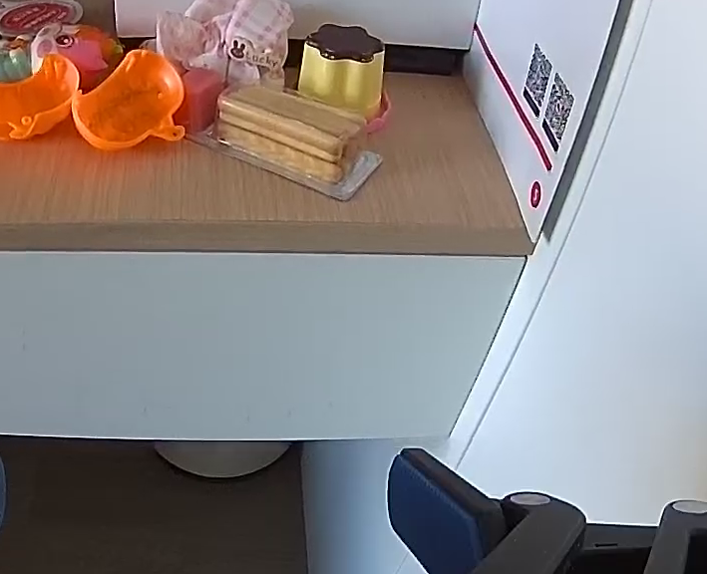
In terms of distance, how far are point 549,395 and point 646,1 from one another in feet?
0.592

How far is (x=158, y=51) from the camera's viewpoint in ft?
1.202

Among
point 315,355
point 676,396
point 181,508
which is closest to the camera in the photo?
point 676,396

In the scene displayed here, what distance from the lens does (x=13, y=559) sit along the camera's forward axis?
93.5 cm

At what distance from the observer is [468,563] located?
0.340 feet

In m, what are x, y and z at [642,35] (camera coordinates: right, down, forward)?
(0.113, -0.092, 0.255)

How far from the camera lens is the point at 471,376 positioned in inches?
16.83

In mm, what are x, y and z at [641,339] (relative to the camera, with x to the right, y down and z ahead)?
(110, 19, 266)

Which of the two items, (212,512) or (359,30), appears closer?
(359,30)

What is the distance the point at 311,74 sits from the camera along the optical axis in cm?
37.3

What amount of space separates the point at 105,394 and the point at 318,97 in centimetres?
20.0

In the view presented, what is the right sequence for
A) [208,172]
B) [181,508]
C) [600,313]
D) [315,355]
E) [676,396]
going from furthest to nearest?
1. [181,508]
2. [315,355]
3. [208,172]
4. [600,313]
5. [676,396]

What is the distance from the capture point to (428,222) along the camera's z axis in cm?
34.3

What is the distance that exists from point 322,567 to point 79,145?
723 mm

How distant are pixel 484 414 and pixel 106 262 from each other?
229mm

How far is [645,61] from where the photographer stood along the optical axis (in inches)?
10.03

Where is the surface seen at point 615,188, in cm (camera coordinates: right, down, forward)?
(10.7, -3.8, 28.5)

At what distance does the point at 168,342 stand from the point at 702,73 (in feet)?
0.914

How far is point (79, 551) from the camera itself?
96.6 centimetres

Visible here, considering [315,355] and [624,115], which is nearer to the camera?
[624,115]

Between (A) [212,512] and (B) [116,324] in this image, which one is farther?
(A) [212,512]

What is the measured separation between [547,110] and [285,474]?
35.39 inches

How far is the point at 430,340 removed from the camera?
398 mm
